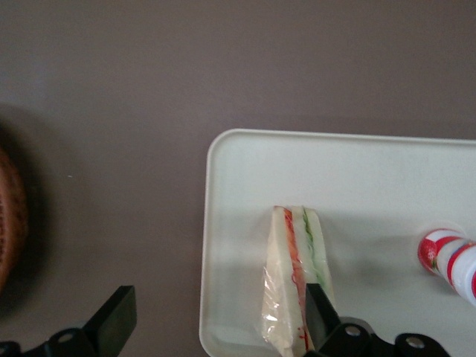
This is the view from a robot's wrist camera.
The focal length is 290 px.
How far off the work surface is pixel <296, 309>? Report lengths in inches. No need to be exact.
Its height is 3 inches.

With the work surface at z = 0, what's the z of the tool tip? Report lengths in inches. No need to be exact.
The tips are 6 inches up.

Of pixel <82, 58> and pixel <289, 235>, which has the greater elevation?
It's pixel <289, 235>.

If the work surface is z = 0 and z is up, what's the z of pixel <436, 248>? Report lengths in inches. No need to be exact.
It's 1 inch up.

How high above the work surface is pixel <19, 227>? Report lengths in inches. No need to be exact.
Its height is 2 inches.

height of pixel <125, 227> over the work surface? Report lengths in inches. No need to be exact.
Its height is 0 inches.

